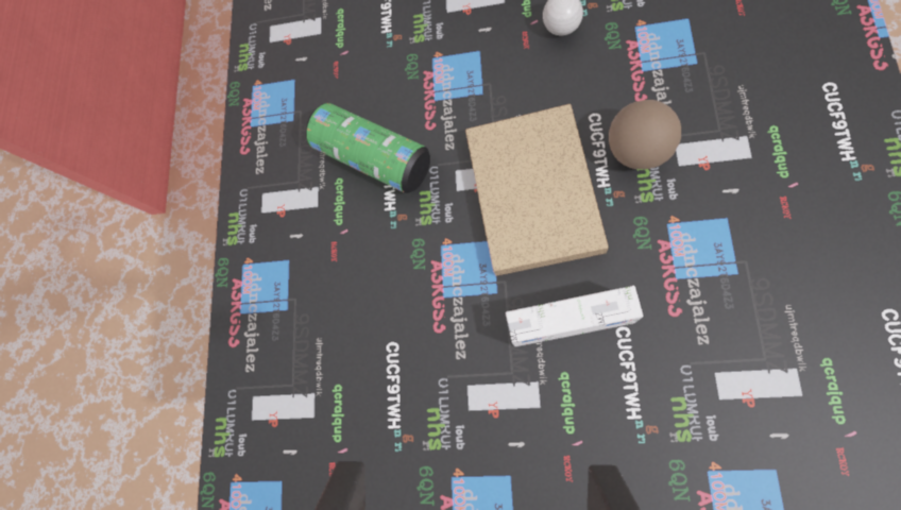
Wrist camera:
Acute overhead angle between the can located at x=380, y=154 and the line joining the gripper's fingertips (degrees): 29
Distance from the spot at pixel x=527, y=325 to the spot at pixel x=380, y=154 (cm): 23
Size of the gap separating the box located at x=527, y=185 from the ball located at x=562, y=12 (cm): 9
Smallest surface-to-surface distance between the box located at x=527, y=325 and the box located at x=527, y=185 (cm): 5
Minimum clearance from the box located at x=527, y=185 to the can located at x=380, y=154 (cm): 4
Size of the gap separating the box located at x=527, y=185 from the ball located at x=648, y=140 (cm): 3
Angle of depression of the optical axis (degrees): 72
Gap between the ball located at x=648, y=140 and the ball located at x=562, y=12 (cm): 12
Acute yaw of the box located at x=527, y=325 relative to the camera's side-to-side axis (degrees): 10
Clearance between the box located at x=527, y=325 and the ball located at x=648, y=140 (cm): 12
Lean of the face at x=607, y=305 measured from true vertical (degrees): 90
